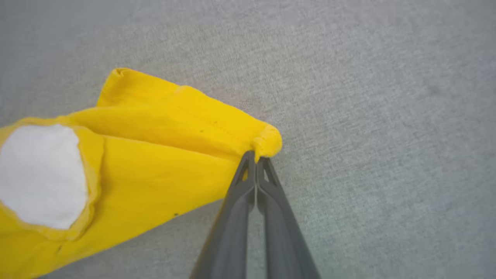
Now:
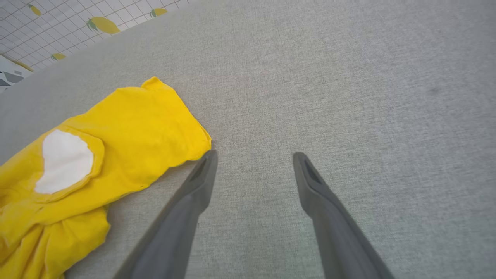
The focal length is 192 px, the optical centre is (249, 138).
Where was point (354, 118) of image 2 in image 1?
[237, 79]
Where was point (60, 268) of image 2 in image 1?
out of view
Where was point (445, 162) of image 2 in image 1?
[329, 118]
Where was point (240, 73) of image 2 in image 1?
[110, 36]
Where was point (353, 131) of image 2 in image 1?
[237, 95]
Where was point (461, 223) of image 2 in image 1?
[344, 180]
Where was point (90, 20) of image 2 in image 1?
out of view
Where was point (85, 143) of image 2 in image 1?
moved
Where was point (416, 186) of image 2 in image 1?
[299, 148]
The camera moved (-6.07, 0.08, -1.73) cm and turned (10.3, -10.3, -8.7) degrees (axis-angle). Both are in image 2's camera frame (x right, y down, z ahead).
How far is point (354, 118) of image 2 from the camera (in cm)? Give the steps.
Match in image 1: (237, 79)
Lens distortion: small
With the camera's turn undone = (237, 79) rotated by (-10.3, 10.3, 8.7) degrees = (278, 116)
Shift in x = 278 - 354 = -76 px
Pixels from centre = 278 - 249 = 29 px
Depth = (focal length * move right - pixels from centre * move ahead) / shift = (192 * (-6.07) - 29 * (-1.73)) / (-76) = (-1165.44 - (-50.17)) / (-76) = -1115.27 / (-76) = 14.7 cm
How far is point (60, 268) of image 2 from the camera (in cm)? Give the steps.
Match in image 1: out of view, so can't triangulate
Depth by eye ≈ 13.8 cm
